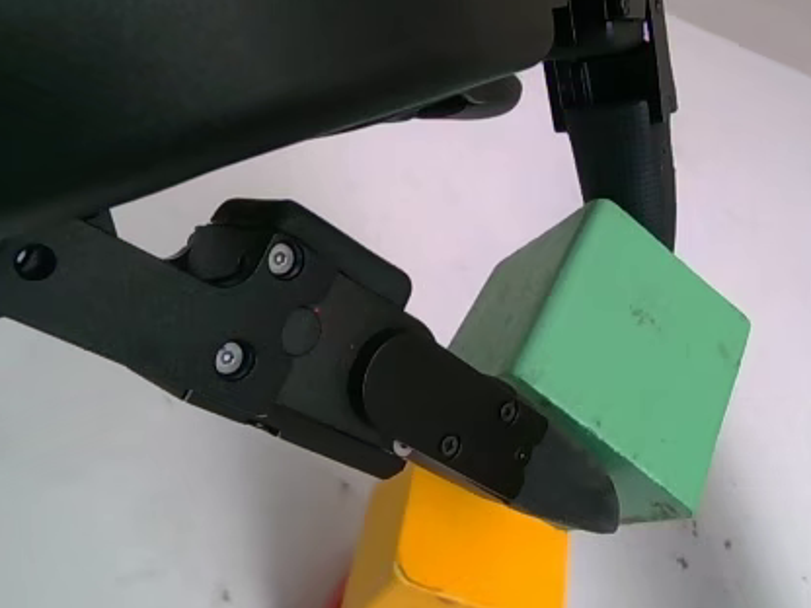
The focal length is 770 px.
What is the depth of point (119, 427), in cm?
26.4
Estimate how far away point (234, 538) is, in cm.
25.9
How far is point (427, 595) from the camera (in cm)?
18.1
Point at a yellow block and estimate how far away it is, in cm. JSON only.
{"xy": [457, 583], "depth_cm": 18.3}
